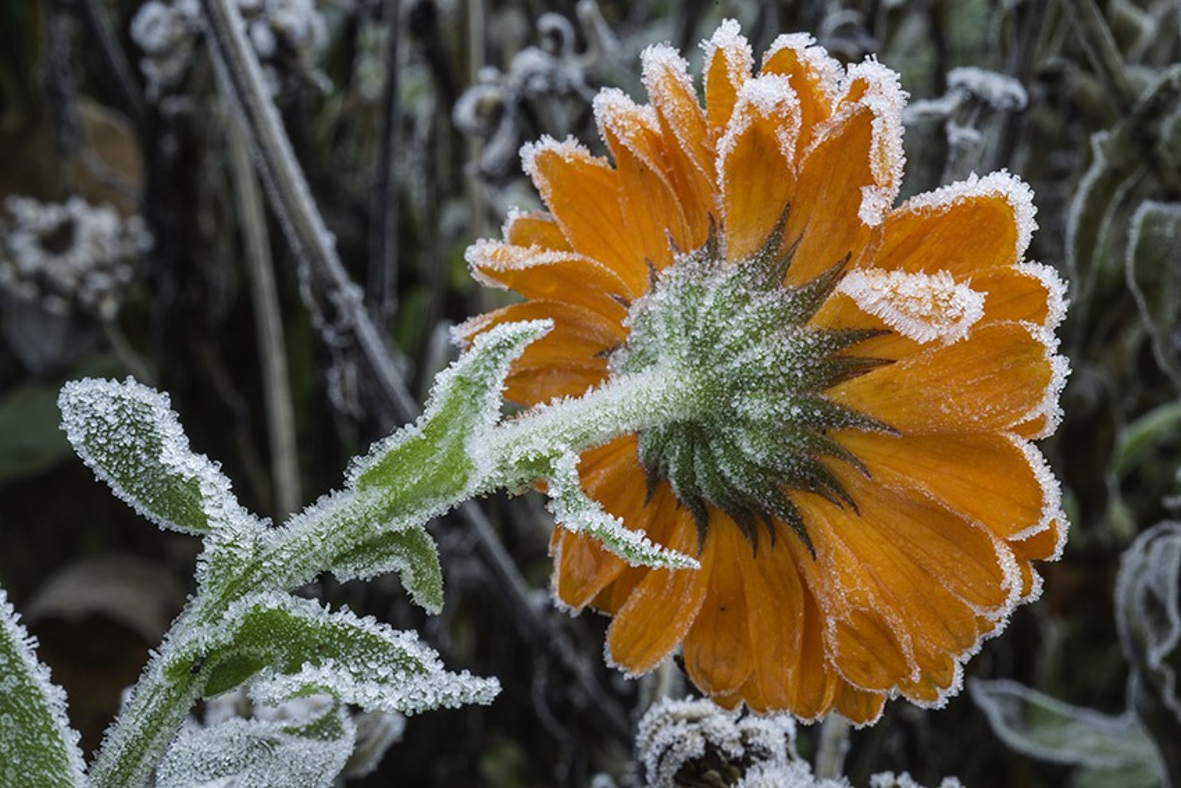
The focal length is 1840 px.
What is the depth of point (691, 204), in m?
0.167
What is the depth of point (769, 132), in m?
0.153
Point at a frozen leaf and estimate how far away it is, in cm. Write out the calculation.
Location: (323, 659)
Endpoints: (181, 645), (498, 687)
Span in the image = sqrt((498 - 181)**2 + (687 - 645)**2) = 320 px
Physical span ~ 2.5 cm
Depth = focal length * physical span / span in the image = 1840 * 2.5 / 320 = 14.4 cm
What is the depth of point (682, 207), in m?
0.167
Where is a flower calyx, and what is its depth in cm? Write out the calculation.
Location: (745, 384)
Endpoints: (714, 228), (773, 542)
Span in the image = sqrt((773 - 714)**2 + (542 - 228)**2) = 319 px
Physical span ~ 2.8 cm
Depth = focal length * physical span / span in the image = 1840 * 2.8 / 319 = 16.2 cm
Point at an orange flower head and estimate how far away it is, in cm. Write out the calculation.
Location: (791, 382)
Endpoints: (669, 49), (913, 699)
Span in the image = sqrt((913 - 669)**2 + (699 - 49)**2) = 694 px
Physical span ~ 6.1 cm
Depth = focal length * physical span / span in the image = 1840 * 6.1 / 694 = 16.2 cm
